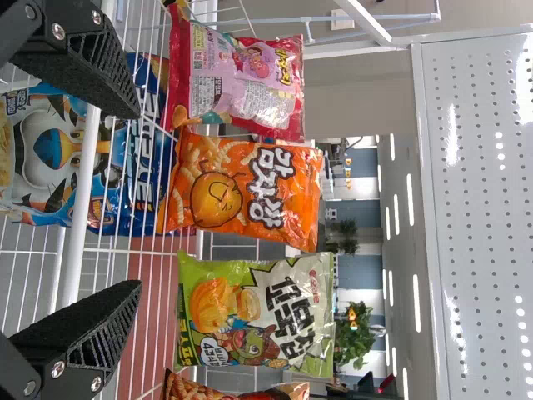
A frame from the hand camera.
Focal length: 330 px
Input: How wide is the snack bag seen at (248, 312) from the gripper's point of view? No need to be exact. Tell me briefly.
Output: Around 5 inches, I'd say.
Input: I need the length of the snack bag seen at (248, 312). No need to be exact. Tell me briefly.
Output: close to 8 inches
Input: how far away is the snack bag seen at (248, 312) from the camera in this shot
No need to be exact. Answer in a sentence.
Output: The camera is 17 inches from the snack bag seen at (248, 312).
